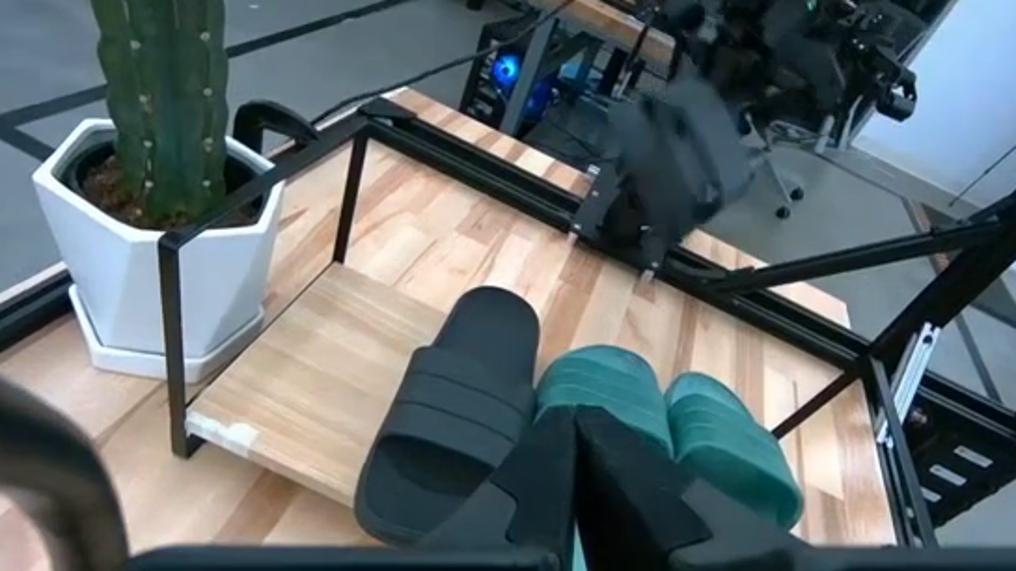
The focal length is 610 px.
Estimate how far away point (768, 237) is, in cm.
327.6
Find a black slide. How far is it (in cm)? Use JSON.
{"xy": [463, 411], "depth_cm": 38.3}
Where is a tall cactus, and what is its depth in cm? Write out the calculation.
Pixel: (164, 60)
Edges: (109, 106), (225, 99)
Size in pixels = √((225 − 109)² + (106 − 99)²) = 116 px
True size ≈ 6.7 cm
Distance from the camera = focal length × true size ÷ size in pixels = 610 × 6.7 ÷ 116 = 35.2 cm
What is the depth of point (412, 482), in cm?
36.9
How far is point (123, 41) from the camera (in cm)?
32.3
